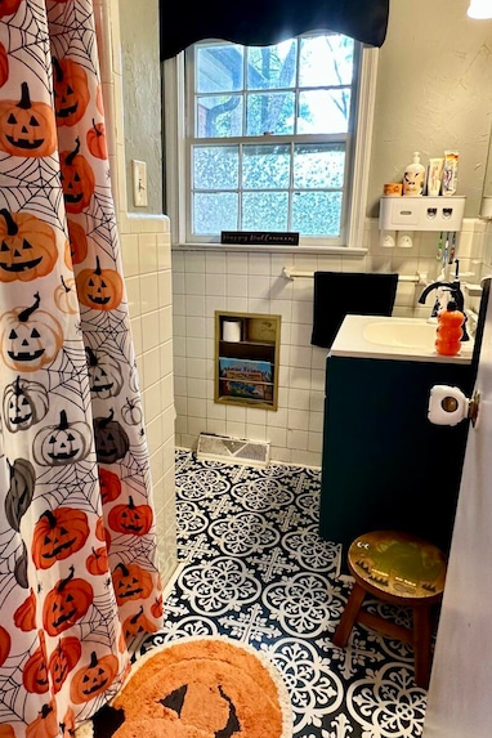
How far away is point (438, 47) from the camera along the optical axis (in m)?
1.93

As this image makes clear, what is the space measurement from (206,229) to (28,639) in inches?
79.0

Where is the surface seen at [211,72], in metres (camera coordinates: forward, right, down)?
(2.27, -0.17, -1.47)

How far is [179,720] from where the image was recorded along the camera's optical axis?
1250mm

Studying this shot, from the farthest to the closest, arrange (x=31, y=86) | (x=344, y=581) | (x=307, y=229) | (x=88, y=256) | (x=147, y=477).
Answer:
1. (x=307, y=229)
2. (x=344, y=581)
3. (x=147, y=477)
4. (x=88, y=256)
5. (x=31, y=86)

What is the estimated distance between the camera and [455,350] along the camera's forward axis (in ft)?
4.84

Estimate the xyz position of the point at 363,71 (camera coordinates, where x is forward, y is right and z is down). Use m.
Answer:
(2.01, 0.51, -1.30)

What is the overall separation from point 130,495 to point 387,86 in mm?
1977

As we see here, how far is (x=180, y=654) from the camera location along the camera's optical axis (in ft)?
4.72

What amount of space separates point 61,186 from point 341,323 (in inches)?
55.9

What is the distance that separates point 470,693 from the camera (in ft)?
2.06

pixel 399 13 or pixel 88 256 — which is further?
pixel 399 13

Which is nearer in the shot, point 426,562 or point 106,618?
point 106,618

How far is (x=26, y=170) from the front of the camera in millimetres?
877

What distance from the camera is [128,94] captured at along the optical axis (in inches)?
49.2

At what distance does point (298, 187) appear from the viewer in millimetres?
2284

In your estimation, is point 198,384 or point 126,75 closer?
point 126,75

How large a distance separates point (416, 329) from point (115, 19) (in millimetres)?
1495

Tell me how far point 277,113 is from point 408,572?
2049mm

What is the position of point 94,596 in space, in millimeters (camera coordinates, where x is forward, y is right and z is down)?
(1159, -376, 562)

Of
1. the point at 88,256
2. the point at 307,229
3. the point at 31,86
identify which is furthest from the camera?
the point at 307,229

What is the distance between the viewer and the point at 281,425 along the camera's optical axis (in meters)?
2.54

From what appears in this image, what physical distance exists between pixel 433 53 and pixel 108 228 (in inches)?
68.0
